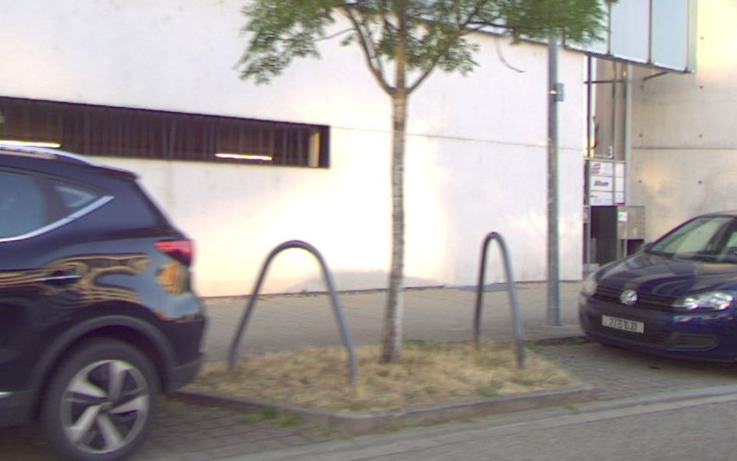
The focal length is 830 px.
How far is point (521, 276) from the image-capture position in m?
14.5

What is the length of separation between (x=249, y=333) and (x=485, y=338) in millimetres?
2266

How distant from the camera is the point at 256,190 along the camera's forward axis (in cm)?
1110

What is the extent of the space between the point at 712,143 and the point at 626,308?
12847 millimetres

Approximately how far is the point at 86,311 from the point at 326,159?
26.4 ft

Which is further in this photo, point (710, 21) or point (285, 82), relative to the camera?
point (710, 21)

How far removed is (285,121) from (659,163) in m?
10.5

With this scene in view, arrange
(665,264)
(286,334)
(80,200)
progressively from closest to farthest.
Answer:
(80,200) → (286,334) → (665,264)

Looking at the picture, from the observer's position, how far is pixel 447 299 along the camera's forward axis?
10924mm

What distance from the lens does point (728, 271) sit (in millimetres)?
8037

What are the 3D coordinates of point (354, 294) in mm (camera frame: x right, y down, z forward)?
(-216, 803, 11024)

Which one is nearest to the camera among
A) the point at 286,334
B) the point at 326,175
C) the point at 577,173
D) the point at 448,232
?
the point at 286,334

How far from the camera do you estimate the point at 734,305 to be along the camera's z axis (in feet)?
25.7

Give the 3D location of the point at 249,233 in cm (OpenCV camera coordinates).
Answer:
(-161, 4, 1107)

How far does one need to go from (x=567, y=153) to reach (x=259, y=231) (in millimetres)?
6942

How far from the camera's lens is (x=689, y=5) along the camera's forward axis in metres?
19.4

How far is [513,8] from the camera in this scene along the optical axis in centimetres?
706

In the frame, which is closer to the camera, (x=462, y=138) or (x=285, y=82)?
(x=285, y=82)

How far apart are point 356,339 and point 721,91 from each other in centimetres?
1507

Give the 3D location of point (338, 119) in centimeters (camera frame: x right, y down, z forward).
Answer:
(-46, -155, 1206)

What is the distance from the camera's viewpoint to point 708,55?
19.5m

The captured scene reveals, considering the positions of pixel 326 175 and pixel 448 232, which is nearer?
pixel 326 175

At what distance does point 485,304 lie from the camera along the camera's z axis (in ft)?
34.9
